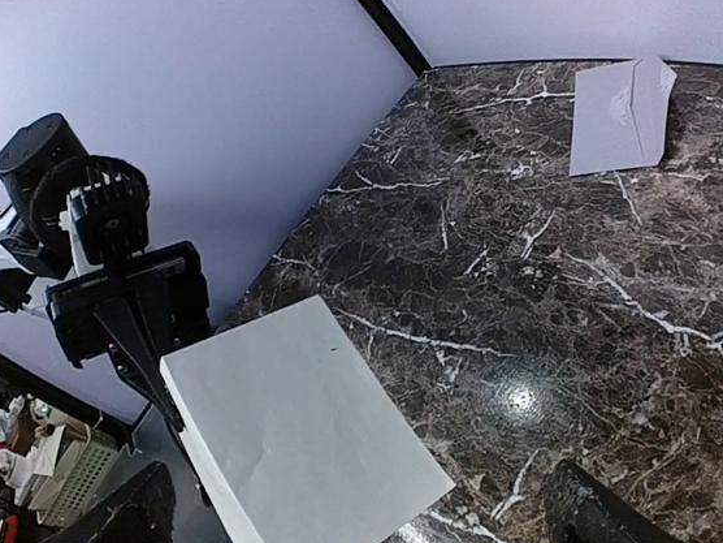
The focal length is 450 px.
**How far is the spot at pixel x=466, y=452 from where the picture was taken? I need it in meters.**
Estimated at 0.383 m.

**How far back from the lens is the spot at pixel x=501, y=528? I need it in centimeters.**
It's roughly 31.9 cm from the lens.

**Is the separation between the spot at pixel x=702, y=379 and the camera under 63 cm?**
yes

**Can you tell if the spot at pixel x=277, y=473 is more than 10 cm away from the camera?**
yes

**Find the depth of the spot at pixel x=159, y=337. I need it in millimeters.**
About 221 mm from the camera.

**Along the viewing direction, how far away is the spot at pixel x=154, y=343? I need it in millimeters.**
Close to 218 mm.

